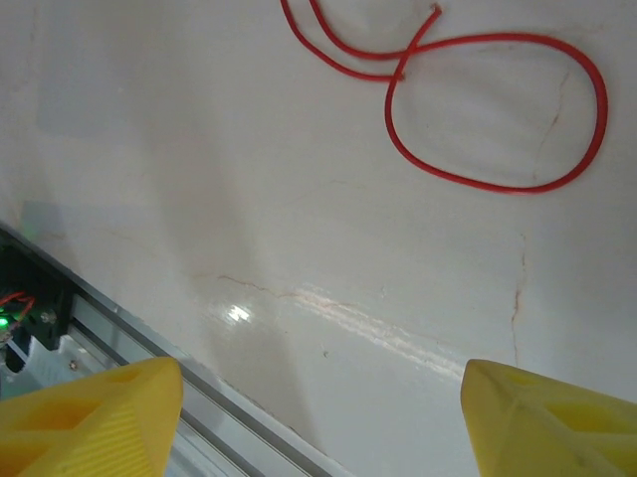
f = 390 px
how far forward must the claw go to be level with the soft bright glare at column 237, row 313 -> roughly 12.8cm
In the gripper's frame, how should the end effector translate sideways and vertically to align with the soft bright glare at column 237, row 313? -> 5.2cm left, then 7.9cm down
